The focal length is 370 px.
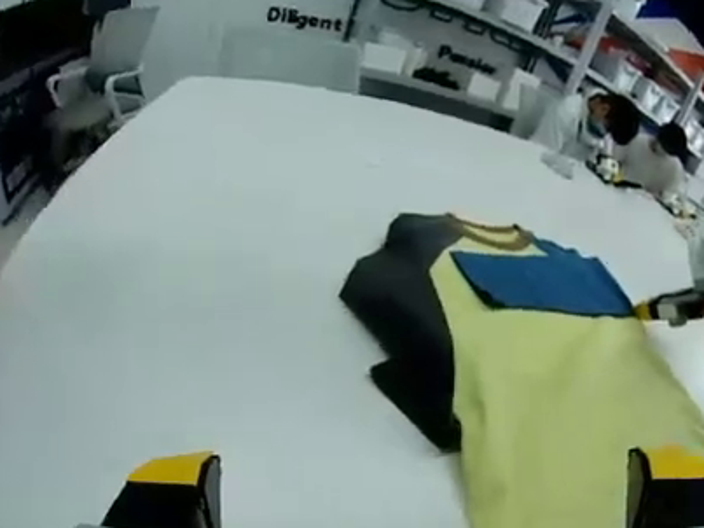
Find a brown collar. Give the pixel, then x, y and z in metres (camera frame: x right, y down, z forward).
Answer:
[495,235], at (0.192, -0.041, 0.475)

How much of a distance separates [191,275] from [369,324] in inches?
6.36

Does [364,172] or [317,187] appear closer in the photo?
[317,187]

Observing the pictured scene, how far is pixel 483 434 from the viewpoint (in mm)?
229

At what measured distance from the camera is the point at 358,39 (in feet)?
5.889

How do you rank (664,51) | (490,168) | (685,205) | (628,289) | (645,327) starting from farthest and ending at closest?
(664,51) > (685,205) > (490,168) > (628,289) > (645,327)

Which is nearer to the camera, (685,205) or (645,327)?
(645,327)

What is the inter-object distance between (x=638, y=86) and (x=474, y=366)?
3376mm

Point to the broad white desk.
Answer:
(201, 275)

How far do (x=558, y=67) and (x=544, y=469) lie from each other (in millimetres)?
3347

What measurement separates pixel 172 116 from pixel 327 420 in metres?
0.635

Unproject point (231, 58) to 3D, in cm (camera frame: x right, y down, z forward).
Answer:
(-38.9, -61.6, 95.9)

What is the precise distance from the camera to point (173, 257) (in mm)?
316

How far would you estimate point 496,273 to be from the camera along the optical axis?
395mm

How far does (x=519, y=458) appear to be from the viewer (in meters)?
0.216

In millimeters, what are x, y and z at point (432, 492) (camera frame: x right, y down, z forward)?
(45, 140, 193)

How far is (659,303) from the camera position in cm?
35.0

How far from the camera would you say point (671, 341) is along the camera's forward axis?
380mm

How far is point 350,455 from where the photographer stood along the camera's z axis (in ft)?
0.680
